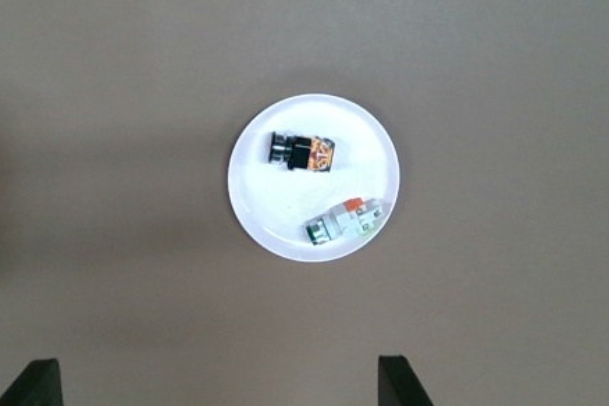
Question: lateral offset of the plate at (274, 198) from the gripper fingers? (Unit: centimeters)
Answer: For the plate at (274, 198): 3.6 centimetres right.

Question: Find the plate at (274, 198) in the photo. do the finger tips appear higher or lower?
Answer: In the photo, the finger tips appear lower than the plate at (274, 198).

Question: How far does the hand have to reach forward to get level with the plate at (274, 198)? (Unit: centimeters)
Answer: Still 41.7 centimetres.

